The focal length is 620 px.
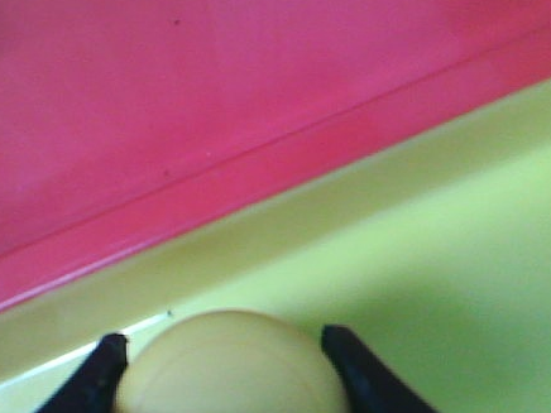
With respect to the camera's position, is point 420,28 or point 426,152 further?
point 420,28

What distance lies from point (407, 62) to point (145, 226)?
10.6cm

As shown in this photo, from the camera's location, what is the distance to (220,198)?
0.554ft

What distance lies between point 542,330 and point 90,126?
15.4 centimetres

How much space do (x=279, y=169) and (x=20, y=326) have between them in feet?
0.277

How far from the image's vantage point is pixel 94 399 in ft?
0.283

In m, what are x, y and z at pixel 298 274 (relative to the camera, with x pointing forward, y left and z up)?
(0.194, -0.007, -0.021)

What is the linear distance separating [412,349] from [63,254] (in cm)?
10.4

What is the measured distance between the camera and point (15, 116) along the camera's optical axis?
0.206 m

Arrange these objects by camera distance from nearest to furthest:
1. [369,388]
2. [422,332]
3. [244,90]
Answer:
1. [369,388]
2. [422,332]
3. [244,90]

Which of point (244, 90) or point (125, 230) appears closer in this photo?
point (125, 230)

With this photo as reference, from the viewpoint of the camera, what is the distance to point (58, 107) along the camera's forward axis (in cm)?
20.7

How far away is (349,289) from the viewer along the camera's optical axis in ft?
0.632

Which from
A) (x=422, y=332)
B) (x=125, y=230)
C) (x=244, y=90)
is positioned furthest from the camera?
(x=244, y=90)

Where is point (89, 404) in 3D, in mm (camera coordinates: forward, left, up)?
(85, 26, -27)

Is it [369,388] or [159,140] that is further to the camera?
[159,140]

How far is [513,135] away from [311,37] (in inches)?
2.85

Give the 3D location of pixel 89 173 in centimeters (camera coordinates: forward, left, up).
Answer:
(20.1, 6.1, 1.1)

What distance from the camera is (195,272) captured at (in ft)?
0.603

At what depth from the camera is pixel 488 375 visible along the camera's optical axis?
186 millimetres

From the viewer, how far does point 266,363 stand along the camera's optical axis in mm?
96

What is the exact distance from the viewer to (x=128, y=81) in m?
0.210
